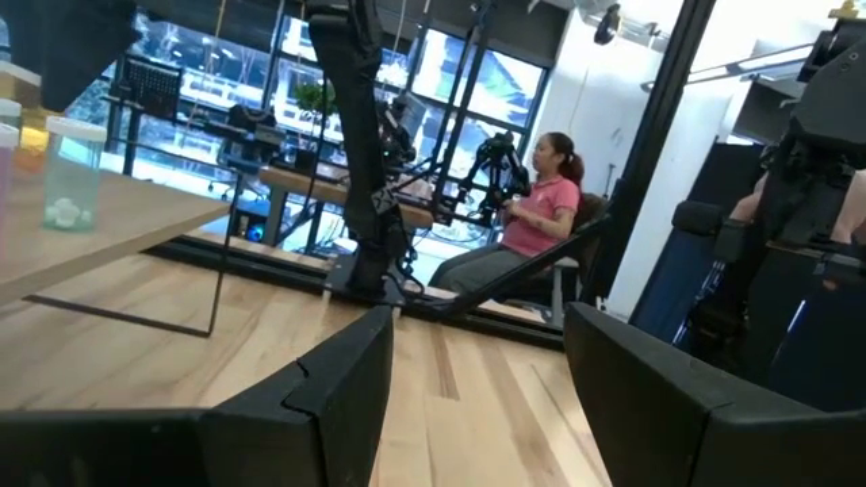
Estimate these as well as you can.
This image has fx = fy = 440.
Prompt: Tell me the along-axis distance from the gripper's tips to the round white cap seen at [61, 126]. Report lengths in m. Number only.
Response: 0.153

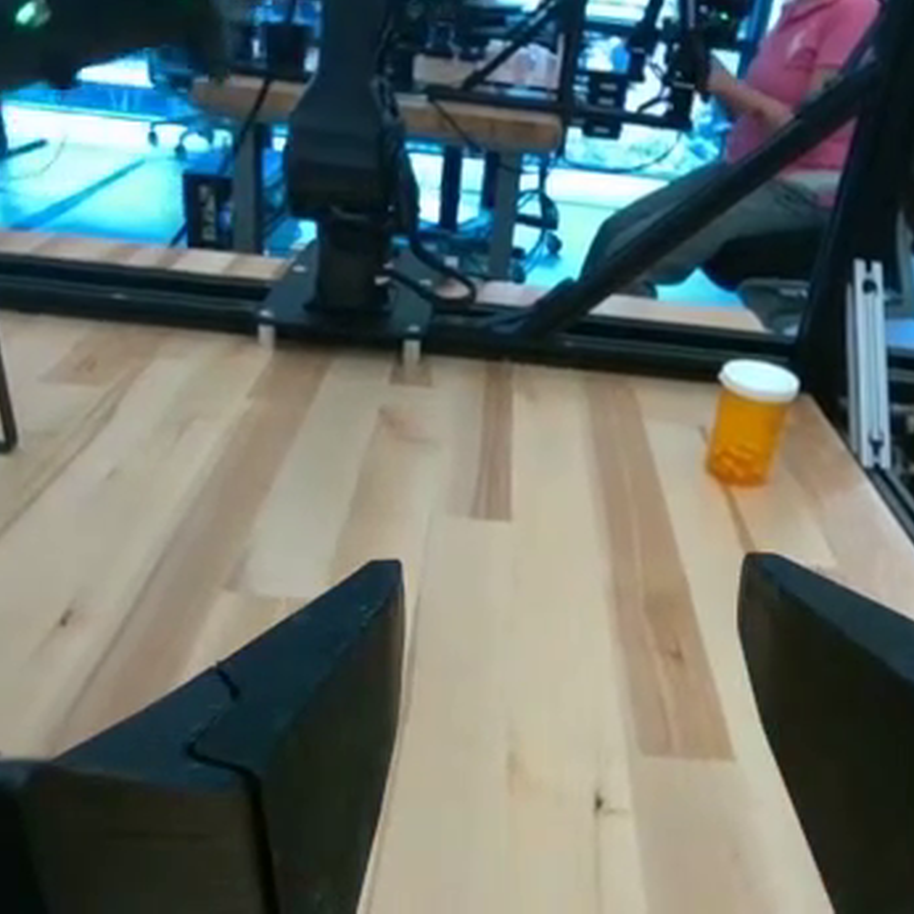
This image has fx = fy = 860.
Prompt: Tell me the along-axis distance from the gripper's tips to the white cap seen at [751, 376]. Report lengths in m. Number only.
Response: 0.402

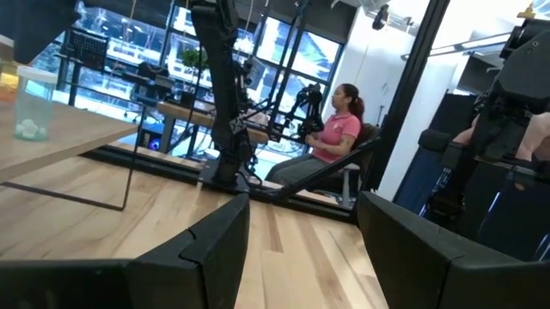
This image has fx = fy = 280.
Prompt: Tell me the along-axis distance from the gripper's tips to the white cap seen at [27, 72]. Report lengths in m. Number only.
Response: 0.148

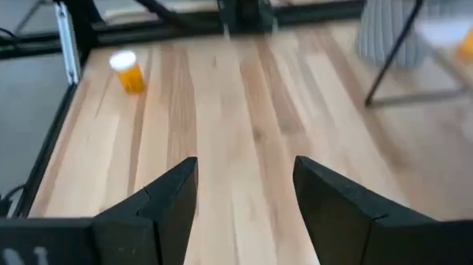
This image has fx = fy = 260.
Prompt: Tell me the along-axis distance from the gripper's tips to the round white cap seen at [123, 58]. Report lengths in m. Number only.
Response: 0.362

